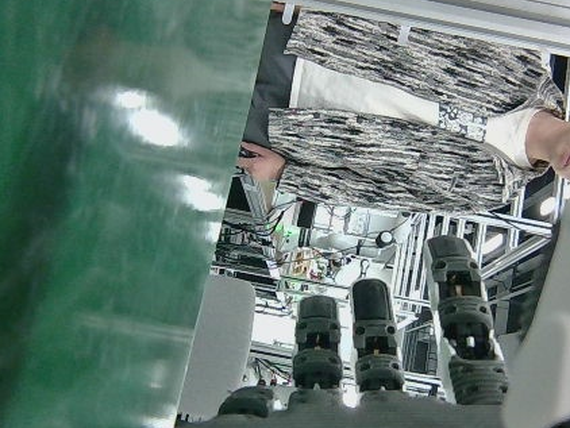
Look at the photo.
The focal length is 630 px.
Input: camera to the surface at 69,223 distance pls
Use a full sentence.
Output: The surface at 69,223 has a depth from the camera of 138 mm.
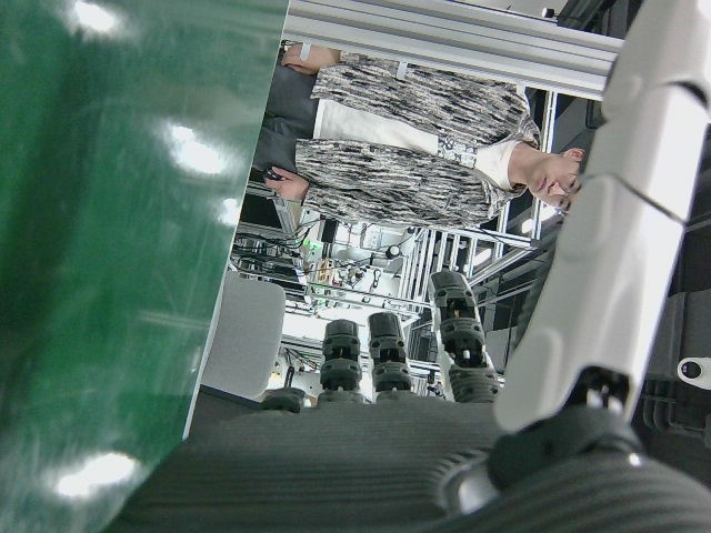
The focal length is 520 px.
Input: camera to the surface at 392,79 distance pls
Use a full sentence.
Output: The surface at 392,79 has a depth from the camera of 1398 mm.
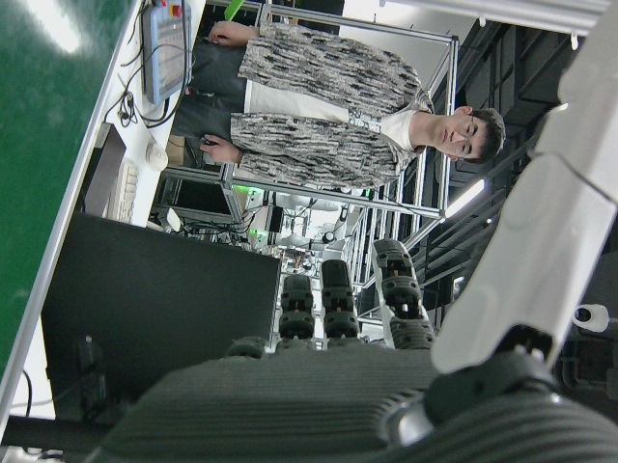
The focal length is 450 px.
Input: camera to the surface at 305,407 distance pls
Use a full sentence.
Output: The surface at 305,407 has a depth from the camera of 85 mm.
